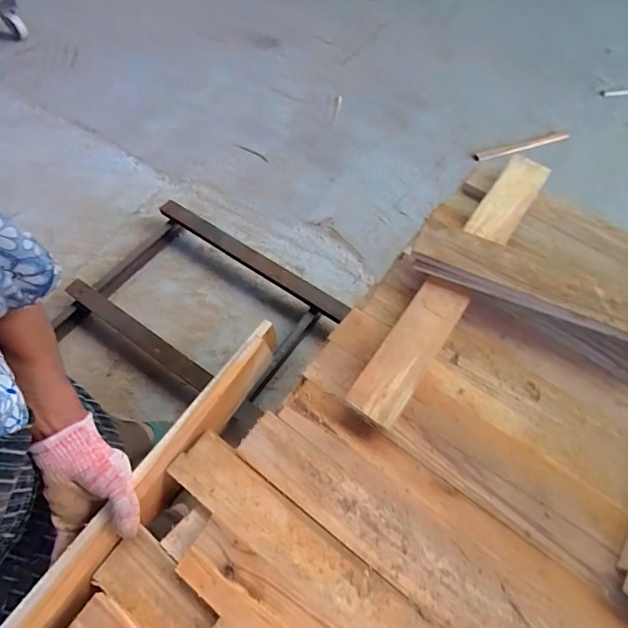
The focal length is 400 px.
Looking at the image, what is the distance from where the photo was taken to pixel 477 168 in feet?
2.15

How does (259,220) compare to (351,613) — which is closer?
(351,613)

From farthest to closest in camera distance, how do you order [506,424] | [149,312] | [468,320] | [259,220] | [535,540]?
[259,220]
[149,312]
[468,320]
[506,424]
[535,540]

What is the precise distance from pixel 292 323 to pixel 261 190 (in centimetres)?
64.8

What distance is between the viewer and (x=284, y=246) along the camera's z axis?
152.0cm

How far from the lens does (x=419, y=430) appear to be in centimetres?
48.2

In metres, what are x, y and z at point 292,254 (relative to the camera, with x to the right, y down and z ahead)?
(-0.081, -0.223, 1.489)

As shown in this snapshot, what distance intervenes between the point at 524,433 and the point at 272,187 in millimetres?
1416

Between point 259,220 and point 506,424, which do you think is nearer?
point 506,424

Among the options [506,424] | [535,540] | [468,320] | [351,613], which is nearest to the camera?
[351,613]

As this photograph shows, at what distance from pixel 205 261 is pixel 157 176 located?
0.48m

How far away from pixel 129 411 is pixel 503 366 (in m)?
1.12

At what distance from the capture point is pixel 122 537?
0.42m

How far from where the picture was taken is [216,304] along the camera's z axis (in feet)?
4.71

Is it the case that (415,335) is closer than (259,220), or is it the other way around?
(415,335)

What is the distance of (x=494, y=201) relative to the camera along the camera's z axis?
600 millimetres

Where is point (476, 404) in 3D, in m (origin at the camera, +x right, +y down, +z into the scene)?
(0.203, 0.113, 0.496)

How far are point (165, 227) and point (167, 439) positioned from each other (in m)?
1.17

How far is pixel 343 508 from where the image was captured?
0.44m

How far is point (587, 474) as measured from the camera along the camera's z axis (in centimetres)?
45.7

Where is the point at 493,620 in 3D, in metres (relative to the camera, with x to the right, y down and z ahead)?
(0.180, 0.307, 0.390)

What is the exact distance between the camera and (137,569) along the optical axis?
0.41 metres

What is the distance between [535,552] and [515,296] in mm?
292
